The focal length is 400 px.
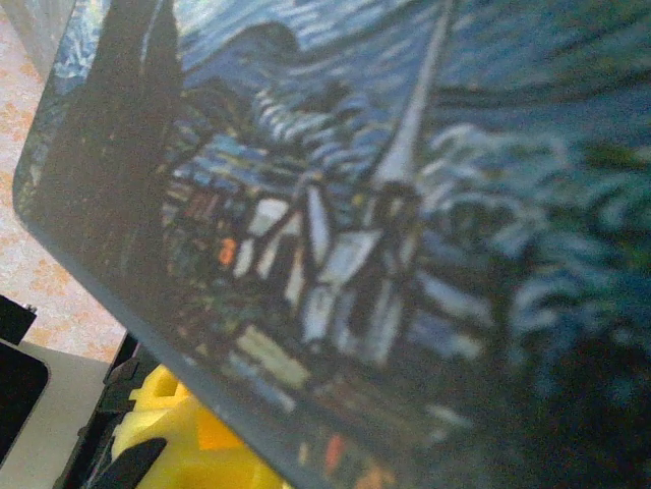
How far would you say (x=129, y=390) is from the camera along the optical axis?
134 millimetres

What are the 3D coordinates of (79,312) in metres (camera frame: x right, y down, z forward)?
(-0.379, 0.108, 0.599)

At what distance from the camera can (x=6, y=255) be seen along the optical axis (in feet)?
1.79

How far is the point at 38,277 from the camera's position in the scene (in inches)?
22.33

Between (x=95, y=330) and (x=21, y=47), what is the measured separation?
0.43 meters

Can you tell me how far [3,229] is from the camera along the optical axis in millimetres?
545

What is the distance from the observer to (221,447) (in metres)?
0.06

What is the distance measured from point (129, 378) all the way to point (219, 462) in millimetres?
96

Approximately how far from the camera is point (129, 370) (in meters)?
0.14

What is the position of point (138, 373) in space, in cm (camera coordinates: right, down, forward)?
(-6.6, 4.6, 13.7)

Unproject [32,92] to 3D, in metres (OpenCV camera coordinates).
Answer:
(-0.432, -0.216, 0.572)

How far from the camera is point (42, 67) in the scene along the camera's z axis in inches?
18.96

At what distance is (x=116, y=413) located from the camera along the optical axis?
0.13 m

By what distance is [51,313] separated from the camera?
576 millimetres

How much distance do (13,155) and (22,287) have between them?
0.614 feet
